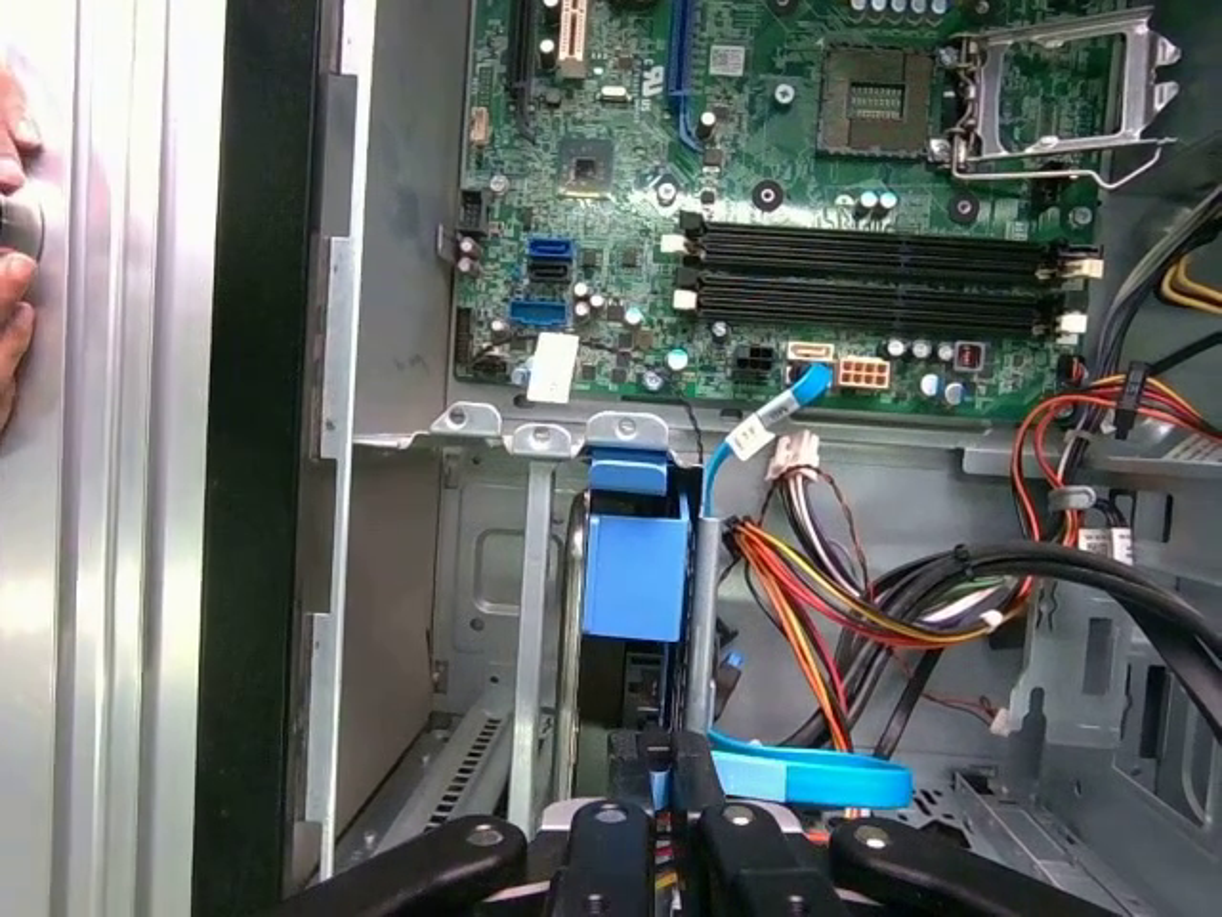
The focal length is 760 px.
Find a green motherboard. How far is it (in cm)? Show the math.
Position in the image: (795, 113)
Edges: (462, 179), (1093, 212)
Size in pixels = √((1093 - 462)² + (212 - 179)²) = 632 px
Real size ≈ 24.4 cm
Distance from the camera = focal length × real size / size in pixels = 760 × 24.4 / 632 = 29.3 cm
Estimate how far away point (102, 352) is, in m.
0.328
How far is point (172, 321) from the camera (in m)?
0.326
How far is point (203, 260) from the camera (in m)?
0.324
